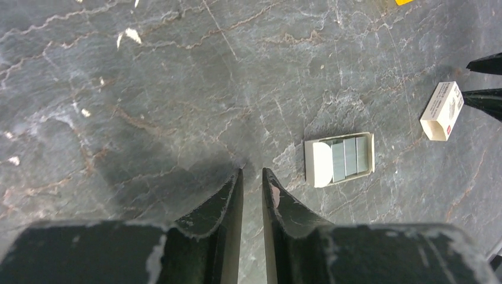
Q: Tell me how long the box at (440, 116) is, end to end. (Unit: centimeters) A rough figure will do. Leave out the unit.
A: 6
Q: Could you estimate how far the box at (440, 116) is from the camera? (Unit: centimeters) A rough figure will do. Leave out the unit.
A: 24
